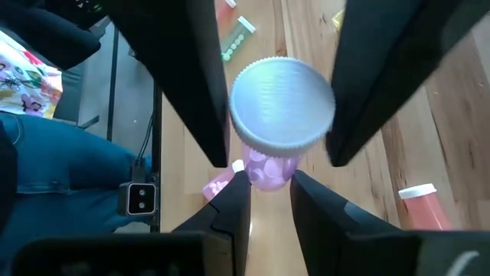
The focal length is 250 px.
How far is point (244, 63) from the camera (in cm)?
34.7
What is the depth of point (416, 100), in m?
0.237
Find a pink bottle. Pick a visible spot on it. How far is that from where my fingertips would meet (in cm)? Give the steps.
Where the fingertips would meet: pixel (274, 181), depth ≈ 10.9 cm
Pink bottle: pixel (419, 196), depth ≈ 20.8 cm
Ahead = object depth - fingertip depth = 20.8 - 10.9 = 9.9 cm
Right of the fingertips ≈ 13.2 cm
Down from the fingertips ≈ 3.0 cm
Total distance = √(ahead² + right² + down²) = √(9.9² + 13.2² + 3.0²) = 16.8 cm
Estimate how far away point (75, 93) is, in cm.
204.5
